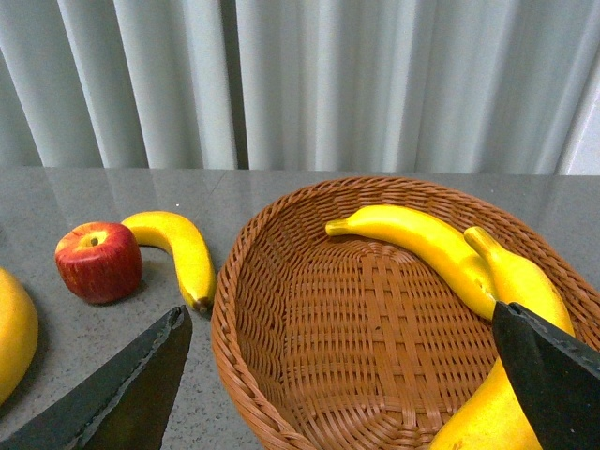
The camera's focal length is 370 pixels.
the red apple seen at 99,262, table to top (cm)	5.9
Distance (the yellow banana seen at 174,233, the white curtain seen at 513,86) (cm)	54.0
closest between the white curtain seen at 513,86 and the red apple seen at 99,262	red apple
